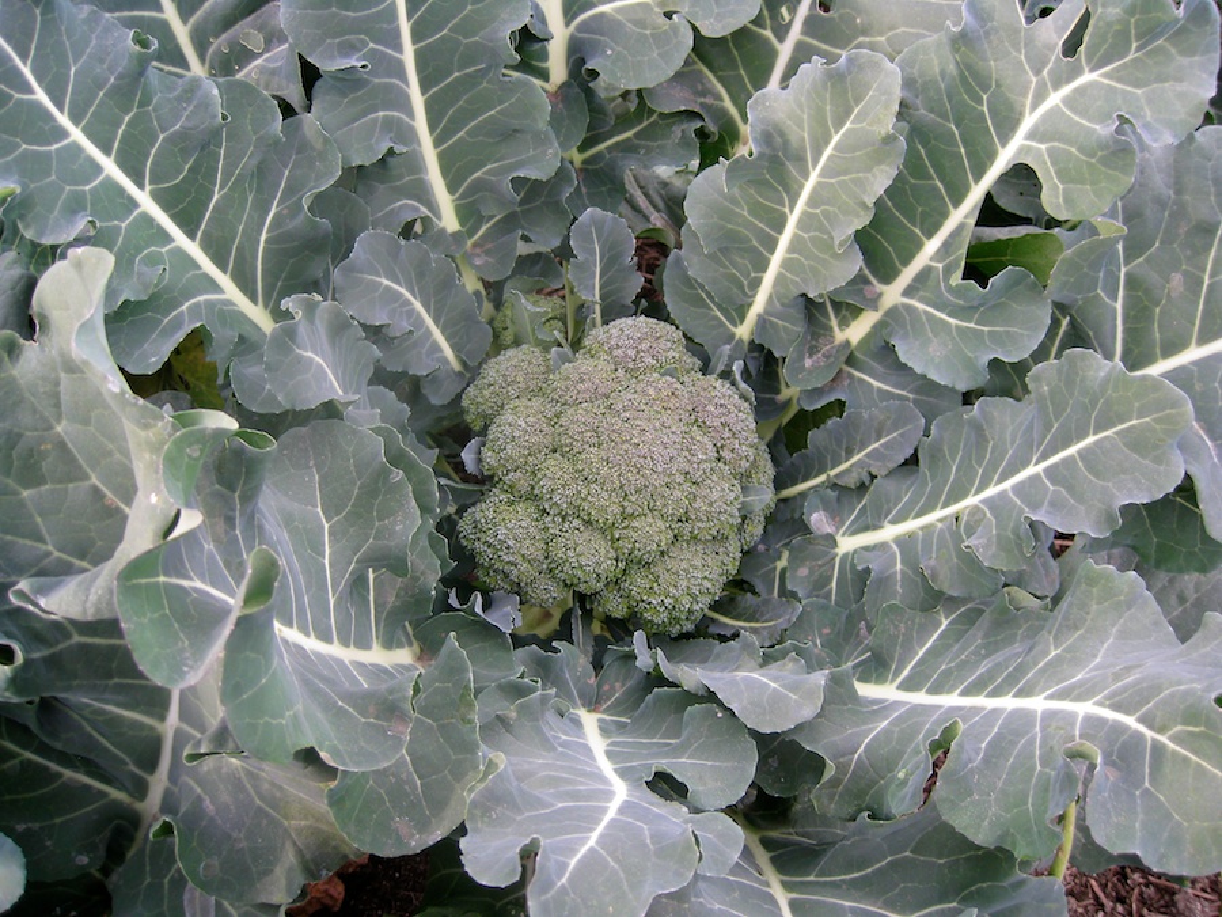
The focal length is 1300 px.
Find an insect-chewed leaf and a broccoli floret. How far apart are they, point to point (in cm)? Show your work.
Insect-chewed leaf: at (788, 204), depth: about 62.7 cm
Broccoli floret: at (617, 476), depth: about 63.4 cm
Gap in the image plane: about 15.5 cm
Depth gap = 63.4 - 62.7 = 0.7 cm
Total distance = sqrt(gap in the image plane^2 + depth gap^2) = sqrt(15.5^2 + 0.7^2) = 15.5 cm
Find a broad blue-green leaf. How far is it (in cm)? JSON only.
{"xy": [1009, 481], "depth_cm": 58.0}
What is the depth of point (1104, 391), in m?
0.552
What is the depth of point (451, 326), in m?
0.668
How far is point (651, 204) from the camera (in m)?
0.761
